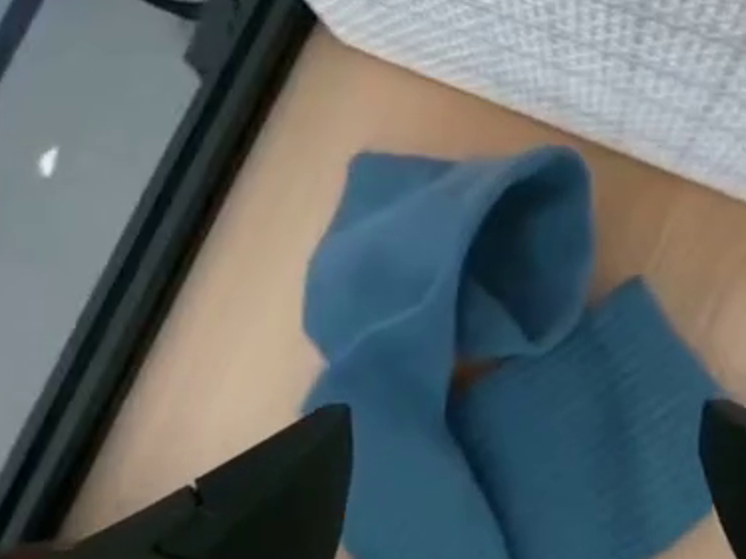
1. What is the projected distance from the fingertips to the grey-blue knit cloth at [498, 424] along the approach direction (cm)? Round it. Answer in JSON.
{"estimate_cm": 9}
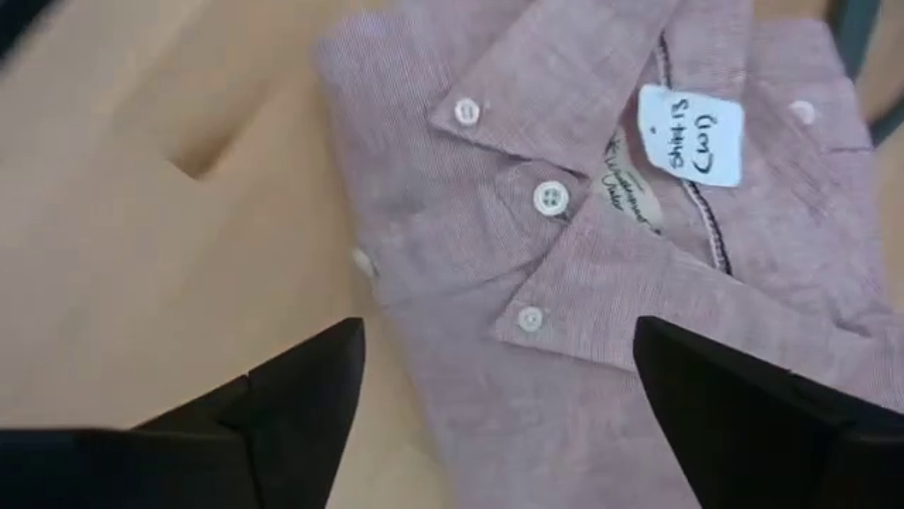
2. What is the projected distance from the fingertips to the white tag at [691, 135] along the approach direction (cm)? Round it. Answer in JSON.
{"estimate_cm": 9}
